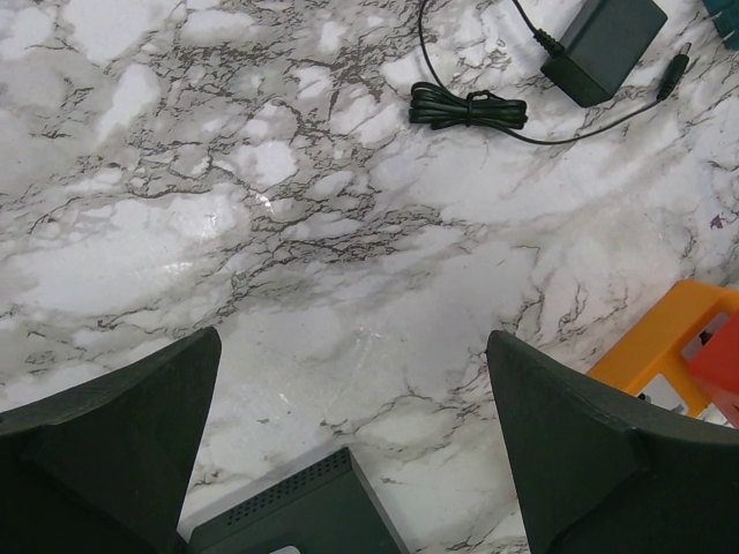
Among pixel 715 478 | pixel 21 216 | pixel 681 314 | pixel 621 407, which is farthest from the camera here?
pixel 681 314

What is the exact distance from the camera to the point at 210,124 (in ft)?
0.733

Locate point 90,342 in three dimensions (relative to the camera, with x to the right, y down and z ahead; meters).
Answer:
(-0.146, 0.031, 0.231)

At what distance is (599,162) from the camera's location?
0.258m

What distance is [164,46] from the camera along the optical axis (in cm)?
21.5

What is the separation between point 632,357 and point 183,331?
25.3cm

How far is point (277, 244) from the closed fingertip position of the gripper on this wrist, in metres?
0.106

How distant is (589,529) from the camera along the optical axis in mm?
81

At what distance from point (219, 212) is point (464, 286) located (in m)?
0.138

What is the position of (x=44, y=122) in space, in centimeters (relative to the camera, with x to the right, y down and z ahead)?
(-15.6, -7.6, 21.2)

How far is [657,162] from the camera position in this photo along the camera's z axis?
0.863 ft

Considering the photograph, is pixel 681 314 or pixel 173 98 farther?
pixel 681 314

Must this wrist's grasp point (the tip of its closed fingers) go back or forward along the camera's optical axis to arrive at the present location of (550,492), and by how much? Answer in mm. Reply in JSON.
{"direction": "back", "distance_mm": 51}

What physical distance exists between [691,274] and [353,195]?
216mm

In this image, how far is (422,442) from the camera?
0.269 m

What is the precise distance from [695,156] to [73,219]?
34.6 cm

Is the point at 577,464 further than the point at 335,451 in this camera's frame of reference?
No

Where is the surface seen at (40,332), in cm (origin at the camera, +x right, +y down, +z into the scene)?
(-16.9, 2.6, 22.7)

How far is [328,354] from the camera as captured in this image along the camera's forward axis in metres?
0.252

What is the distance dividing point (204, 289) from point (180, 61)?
0.112m

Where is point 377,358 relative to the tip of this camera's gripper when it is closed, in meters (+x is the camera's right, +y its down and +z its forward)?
(0.009, 0.024, 0.107)

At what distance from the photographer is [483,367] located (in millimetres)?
267

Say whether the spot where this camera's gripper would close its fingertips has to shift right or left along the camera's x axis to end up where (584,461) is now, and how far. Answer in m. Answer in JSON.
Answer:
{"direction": "right", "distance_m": 0.045}

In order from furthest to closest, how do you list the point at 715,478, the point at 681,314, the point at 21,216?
the point at 681,314 > the point at 21,216 > the point at 715,478

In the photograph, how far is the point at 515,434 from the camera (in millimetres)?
121

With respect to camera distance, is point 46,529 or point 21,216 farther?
point 21,216

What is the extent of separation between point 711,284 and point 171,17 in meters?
0.342
